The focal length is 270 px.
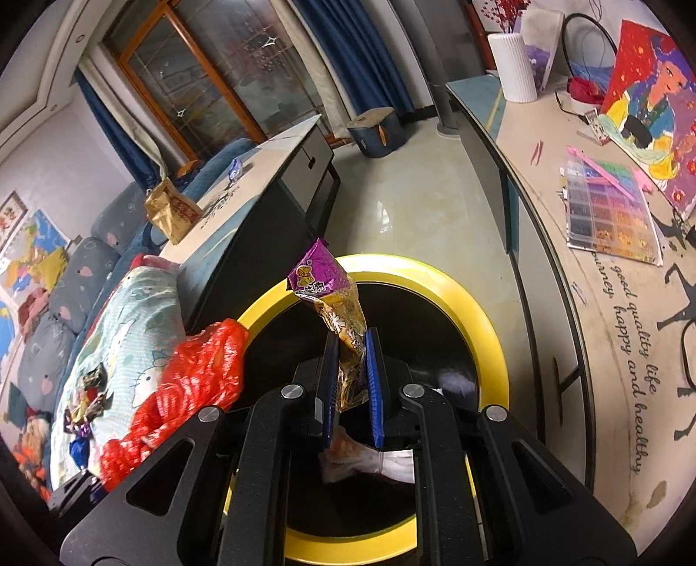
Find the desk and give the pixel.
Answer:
[609,305]

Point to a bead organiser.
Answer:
(609, 218)

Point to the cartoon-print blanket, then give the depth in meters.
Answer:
(131, 314), 0.329 meters

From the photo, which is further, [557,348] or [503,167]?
[503,167]

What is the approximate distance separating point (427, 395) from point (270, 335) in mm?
233

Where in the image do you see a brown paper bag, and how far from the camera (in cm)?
[168, 213], 89.3 cm

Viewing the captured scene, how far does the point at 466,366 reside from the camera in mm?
183

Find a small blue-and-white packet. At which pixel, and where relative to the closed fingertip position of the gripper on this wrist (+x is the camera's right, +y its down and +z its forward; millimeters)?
(235,169), offset (-517, -532, 954)

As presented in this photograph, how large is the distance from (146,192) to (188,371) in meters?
2.883

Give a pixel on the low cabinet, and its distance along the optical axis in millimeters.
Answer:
[270, 166], 974 millimeters

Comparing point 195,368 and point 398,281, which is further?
point 398,281

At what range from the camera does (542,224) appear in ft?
0.880

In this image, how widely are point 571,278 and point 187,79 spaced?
2855mm

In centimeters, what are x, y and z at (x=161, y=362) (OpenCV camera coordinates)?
(-22.0, 10.0, 24.9)

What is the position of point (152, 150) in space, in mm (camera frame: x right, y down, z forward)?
(-1921, -1239, 1886)

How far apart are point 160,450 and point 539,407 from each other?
595 millimetres

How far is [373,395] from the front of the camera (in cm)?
8.0

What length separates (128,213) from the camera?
2167 mm

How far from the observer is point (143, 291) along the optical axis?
0.401 meters

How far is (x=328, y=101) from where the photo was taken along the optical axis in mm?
1538

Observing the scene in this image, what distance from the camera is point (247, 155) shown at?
1.386 m

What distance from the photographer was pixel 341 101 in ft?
5.064

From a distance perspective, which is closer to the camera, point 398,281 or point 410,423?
point 410,423
